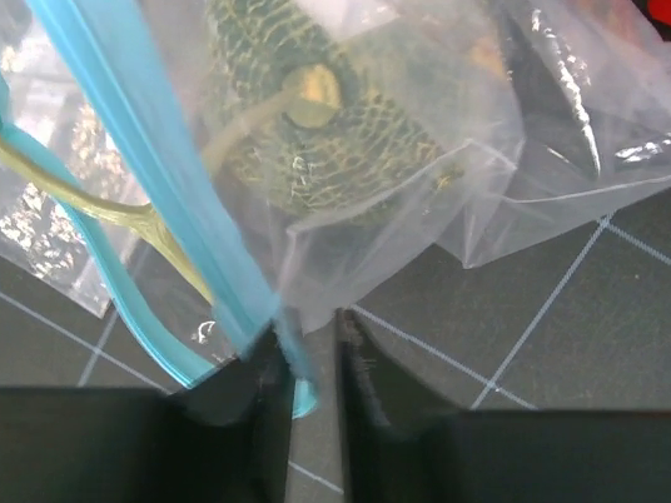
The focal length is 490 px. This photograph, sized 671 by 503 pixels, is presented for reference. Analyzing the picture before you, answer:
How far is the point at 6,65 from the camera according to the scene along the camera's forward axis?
0.265 metres

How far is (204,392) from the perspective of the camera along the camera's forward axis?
0.081 m

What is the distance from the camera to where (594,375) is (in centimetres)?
27.9

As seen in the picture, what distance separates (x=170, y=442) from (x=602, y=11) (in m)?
0.276

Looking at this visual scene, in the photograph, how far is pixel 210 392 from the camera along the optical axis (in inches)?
3.17

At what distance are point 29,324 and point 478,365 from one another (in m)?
0.277

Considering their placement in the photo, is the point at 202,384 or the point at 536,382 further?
the point at 536,382

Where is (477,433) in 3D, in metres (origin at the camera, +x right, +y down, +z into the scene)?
(0.010, 0.012, 0.033)

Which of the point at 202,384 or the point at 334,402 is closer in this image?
the point at 202,384

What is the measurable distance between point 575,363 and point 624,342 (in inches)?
1.12

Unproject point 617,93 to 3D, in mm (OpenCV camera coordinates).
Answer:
(138, -77, 243)

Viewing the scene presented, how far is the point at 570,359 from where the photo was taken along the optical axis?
278 mm

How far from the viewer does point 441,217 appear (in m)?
0.265

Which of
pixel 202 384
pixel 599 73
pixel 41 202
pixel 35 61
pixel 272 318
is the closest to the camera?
pixel 202 384

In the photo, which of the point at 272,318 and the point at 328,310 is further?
the point at 328,310

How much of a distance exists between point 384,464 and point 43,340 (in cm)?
32.0

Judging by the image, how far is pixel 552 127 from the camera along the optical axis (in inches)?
10.00

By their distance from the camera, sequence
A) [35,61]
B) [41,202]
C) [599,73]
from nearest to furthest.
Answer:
[599,73], [35,61], [41,202]

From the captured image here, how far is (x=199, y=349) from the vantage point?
294 mm

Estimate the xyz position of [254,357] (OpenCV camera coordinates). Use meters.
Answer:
(-0.016, 0.022, 0.099)

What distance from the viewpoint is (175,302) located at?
28.9cm

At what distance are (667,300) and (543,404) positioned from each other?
8.8 cm

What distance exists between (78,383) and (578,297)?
1.006 feet
